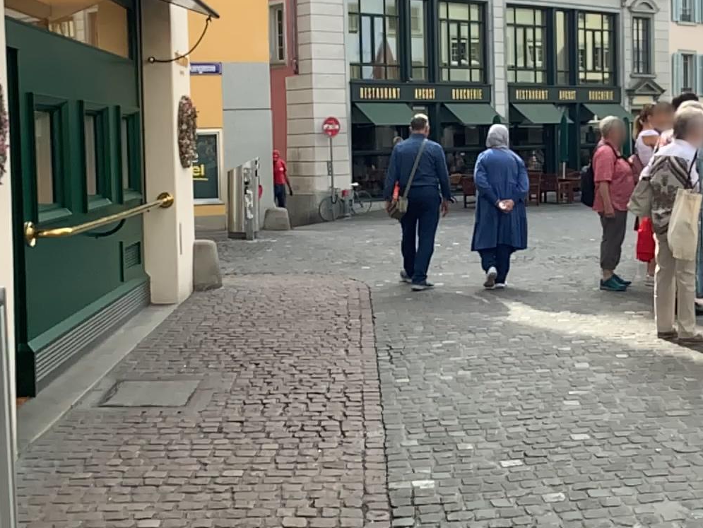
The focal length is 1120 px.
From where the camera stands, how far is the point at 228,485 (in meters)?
4.81

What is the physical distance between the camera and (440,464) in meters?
5.05

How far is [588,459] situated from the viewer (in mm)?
4939

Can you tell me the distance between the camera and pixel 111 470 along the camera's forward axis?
5.03 metres
